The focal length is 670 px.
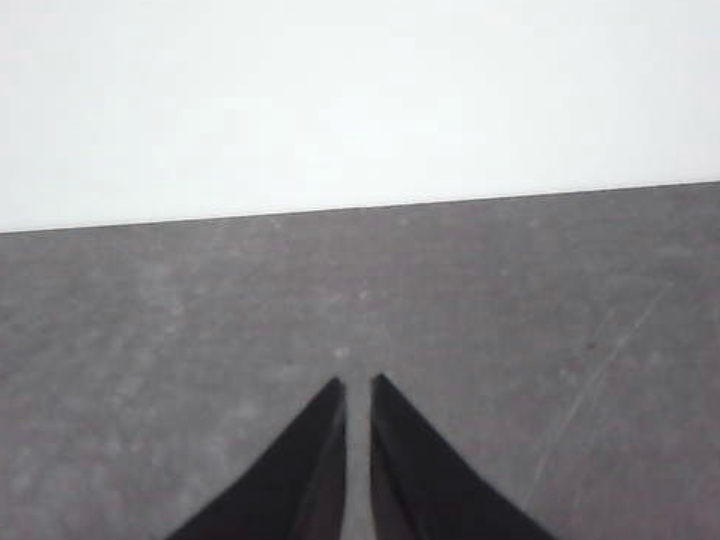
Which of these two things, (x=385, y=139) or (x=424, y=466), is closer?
(x=424, y=466)

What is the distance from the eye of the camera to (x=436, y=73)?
0.692 meters

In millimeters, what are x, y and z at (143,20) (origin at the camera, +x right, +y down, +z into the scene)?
(-216, -250, 662)

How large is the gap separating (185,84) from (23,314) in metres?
0.277

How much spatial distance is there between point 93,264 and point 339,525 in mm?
646

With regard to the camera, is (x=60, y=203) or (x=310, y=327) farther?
(x=60, y=203)

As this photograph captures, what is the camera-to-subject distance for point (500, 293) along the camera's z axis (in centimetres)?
59.0

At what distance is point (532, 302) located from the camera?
0.574 m

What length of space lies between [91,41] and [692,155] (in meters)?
0.649

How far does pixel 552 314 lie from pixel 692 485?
7.36 inches

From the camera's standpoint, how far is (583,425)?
44.2 centimetres

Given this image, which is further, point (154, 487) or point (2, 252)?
point (2, 252)

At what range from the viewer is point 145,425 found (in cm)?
47.1

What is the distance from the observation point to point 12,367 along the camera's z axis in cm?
54.2

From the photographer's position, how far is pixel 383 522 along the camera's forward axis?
109mm

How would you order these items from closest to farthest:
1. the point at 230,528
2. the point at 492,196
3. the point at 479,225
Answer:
the point at 230,528
the point at 479,225
the point at 492,196

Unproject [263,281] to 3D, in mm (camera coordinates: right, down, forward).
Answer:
(-92, 11, 640)

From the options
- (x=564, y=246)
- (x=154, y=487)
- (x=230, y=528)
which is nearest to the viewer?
(x=230, y=528)

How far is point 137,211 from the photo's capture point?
2.529 ft

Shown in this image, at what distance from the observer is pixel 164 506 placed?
15.98 inches

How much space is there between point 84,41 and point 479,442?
54.7 centimetres

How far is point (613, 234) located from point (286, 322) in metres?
0.337

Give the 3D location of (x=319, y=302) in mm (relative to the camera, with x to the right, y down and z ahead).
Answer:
(-36, 29, 600)
